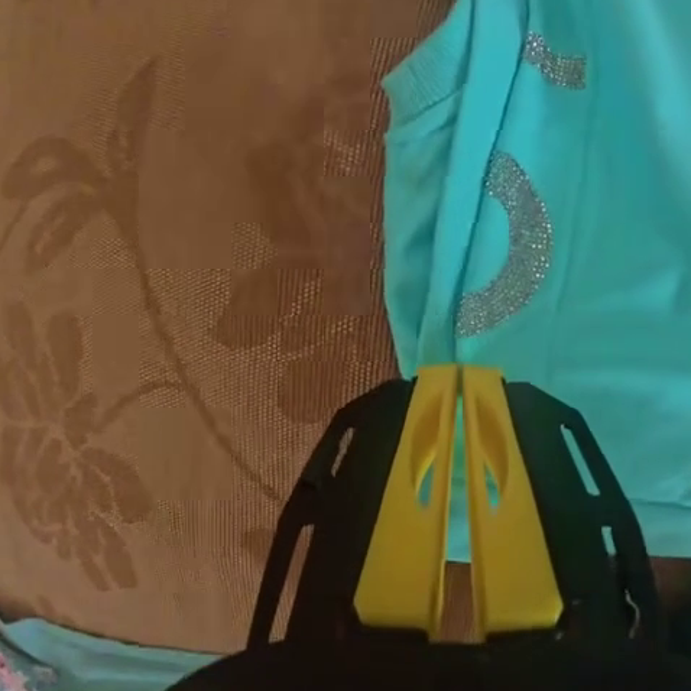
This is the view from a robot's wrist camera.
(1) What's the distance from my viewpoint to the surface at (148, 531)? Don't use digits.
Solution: Twenty-five centimetres.
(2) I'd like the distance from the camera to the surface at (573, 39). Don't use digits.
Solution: Fifteen centimetres.
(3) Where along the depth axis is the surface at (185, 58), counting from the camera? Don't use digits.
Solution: Twenty centimetres.
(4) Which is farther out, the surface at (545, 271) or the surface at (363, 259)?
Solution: The surface at (363, 259).
